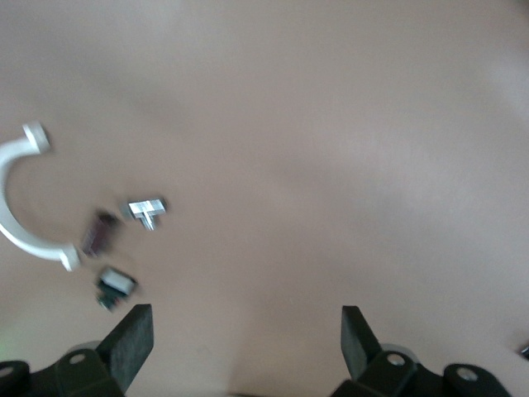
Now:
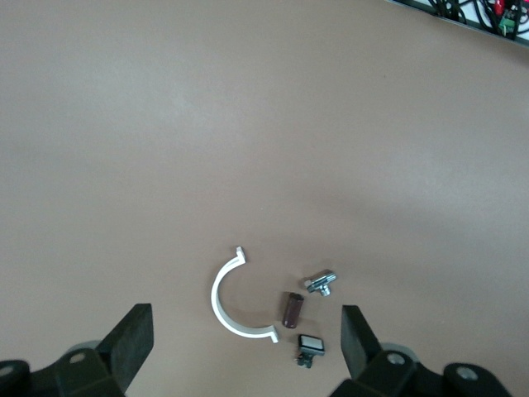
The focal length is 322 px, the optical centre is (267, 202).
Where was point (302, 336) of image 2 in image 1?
[110, 270]
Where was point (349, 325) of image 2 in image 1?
on the gripper
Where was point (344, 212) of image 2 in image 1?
[199, 125]
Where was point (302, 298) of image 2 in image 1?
[114, 223]
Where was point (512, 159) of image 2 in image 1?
[439, 125]
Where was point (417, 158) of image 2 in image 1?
[319, 80]
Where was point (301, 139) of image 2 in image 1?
out of view
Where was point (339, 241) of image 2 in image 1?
[184, 162]
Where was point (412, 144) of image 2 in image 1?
[318, 57]
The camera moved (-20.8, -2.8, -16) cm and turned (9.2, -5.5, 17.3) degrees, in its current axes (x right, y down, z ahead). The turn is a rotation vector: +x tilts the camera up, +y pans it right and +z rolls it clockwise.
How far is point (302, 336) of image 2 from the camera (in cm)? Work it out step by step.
Same point in image 1: (110, 270)
Lens distortion: small
Without the rotation = (110, 270) rotated by (-9.2, 5.5, -17.3) degrees = (174, 363)
Disparity in x = 174 - 302 = -128 px
Pixels from centre = 174 - 267 = -93 px
Depth = (focal length × move right - pixels from centre × move ahead) / disparity = (322 × (-20.8) - (-93) × (-16)) / (-128) = (-6697.6 - 1488) / (-128) = -8185.6 / (-128) = 64.0 cm
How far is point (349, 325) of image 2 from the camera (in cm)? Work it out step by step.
Same point in image 1: it moves with the camera, so can't triangulate
Depth ≈ 13.5 cm
